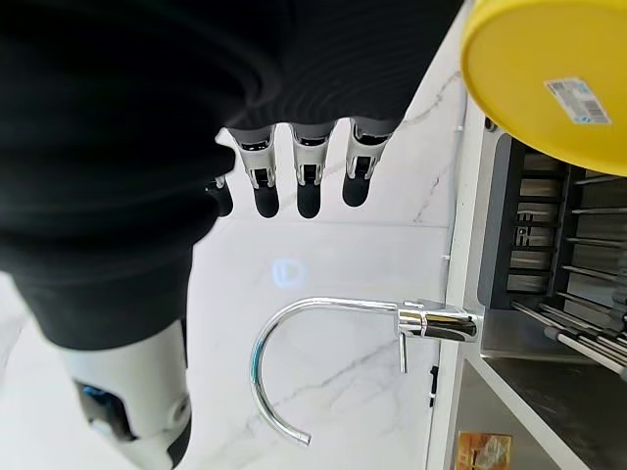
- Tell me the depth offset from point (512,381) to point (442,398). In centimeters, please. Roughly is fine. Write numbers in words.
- nineteen centimetres
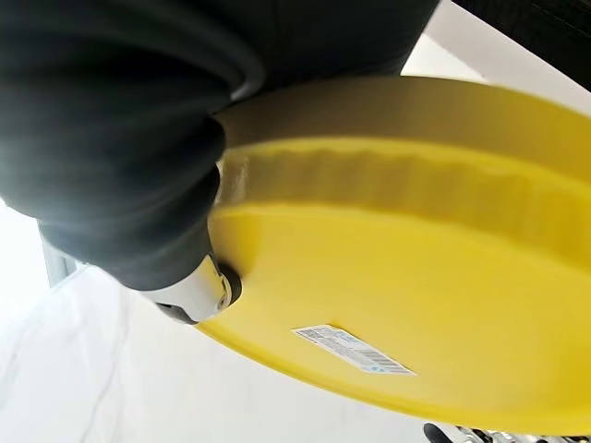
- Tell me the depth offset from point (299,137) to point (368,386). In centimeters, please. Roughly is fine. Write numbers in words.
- fourteen centimetres
